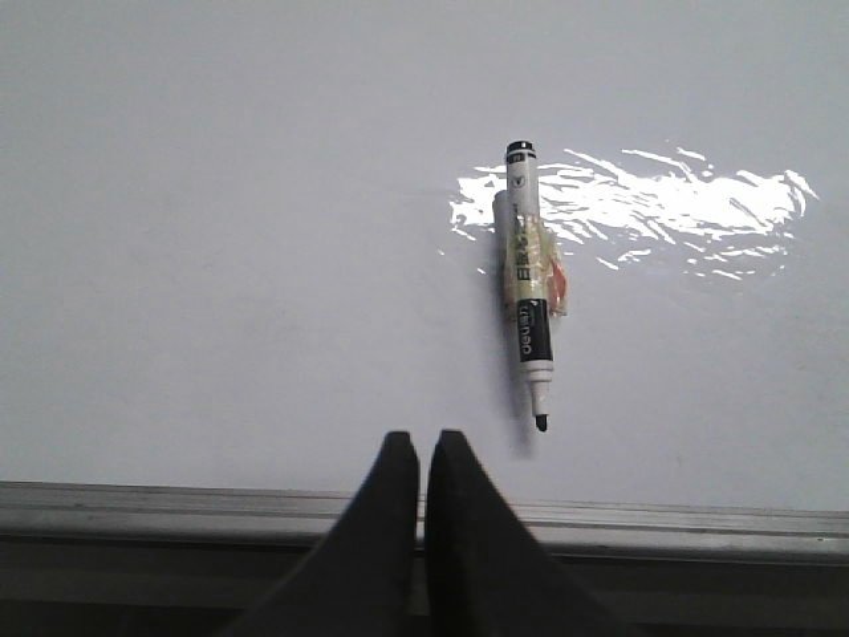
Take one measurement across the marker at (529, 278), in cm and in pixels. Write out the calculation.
Actual size ≈ 13.5 cm
Edges: (520, 141), (541, 431)
Size in pixels = √((541 - 520)² + (431 - 141)²) = 291 px
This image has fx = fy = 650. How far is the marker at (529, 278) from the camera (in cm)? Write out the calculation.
Depth = focal length · actual size / size in pixels = 650 · 13.5 / 291 = 30.2 cm
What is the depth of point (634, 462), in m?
0.291
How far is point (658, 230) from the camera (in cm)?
33.2
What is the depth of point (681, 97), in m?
0.361
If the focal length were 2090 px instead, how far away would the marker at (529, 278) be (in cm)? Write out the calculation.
Depth = focal length · actual size / size in pixels = 2090 · 13.5 / 291 = 97.0 cm
